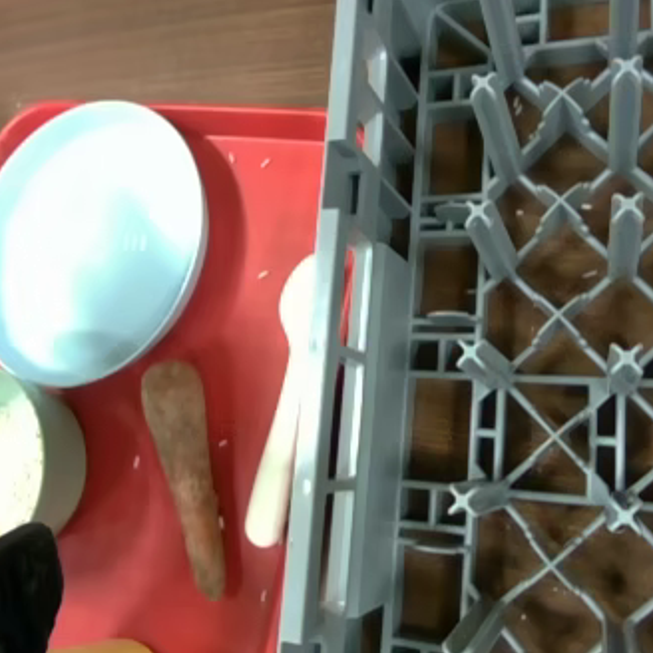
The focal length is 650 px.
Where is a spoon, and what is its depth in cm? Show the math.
Location: (273, 484)
Edges: (263, 547), (309, 256)
Size in the image = sqrt((309 - 263)^2 + (547 - 256)^2) = 295 px
Real size: about 15.7 cm
Distance = focal length * real size / size in the image = 650 * 15.7 / 295 = 34.6 cm
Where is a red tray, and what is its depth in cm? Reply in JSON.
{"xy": [130, 598], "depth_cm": 35.9}
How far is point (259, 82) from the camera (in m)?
0.406
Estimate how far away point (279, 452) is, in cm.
34.2
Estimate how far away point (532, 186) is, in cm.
31.9
